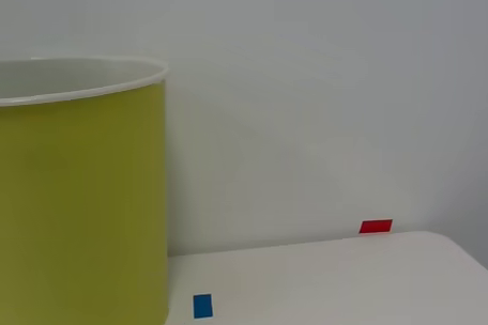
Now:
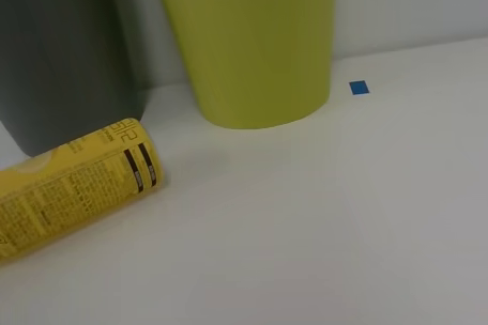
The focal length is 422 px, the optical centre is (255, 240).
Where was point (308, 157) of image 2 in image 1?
out of view
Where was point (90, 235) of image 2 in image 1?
out of view
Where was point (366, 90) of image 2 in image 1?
[210, 312]
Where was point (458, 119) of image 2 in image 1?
out of view
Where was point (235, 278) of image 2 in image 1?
out of view
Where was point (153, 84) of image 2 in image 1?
out of view
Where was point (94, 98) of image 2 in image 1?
out of view
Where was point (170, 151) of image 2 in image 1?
out of view
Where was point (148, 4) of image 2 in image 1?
out of view
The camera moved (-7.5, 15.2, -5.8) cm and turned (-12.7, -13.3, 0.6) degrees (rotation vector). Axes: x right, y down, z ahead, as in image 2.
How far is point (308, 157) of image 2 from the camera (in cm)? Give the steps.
In image 1: out of view, so can't triangulate
Estimated depth: about 39.7 cm
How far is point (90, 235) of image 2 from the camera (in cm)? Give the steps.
In image 1: out of view, so can't triangulate
Estimated depth: about 35.5 cm
